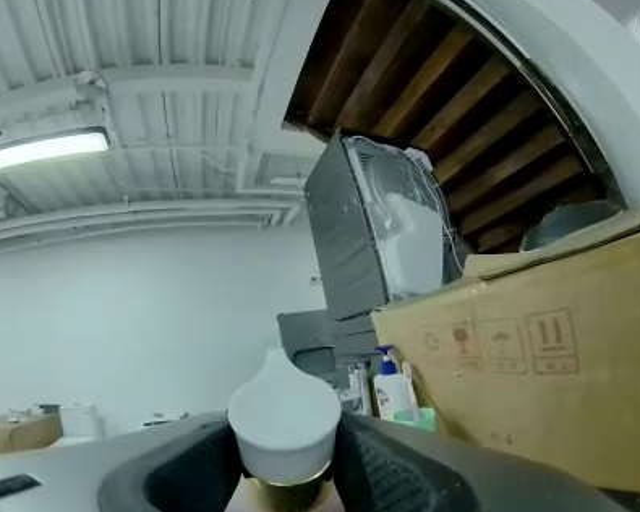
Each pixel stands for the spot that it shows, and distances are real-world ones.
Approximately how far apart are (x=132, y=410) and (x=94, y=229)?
1.970 meters

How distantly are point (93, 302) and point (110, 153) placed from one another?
149.8 cm

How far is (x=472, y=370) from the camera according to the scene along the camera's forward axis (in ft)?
0.956

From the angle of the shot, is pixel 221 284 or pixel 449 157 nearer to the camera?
pixel 449 157

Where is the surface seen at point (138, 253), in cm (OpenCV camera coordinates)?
(-195.8, -8.2, 224.9)

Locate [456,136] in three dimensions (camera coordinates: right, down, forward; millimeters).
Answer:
(1002, -888, 1664)

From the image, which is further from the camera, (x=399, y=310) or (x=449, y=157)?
(x=449, y=157)

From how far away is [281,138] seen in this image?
75.88 inches

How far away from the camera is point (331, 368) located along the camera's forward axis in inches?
94.33

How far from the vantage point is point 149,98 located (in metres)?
1.437

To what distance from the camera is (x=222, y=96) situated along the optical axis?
1660 mm

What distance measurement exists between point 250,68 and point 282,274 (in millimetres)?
2038

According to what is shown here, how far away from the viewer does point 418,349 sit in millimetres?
386

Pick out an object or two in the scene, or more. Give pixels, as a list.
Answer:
- white cap (284, 426)

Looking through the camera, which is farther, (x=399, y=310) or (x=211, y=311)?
(x=211, y=311)

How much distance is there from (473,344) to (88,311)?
299.3cm

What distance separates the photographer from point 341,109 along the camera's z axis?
184.7 cm

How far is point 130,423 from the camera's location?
5.115 feet
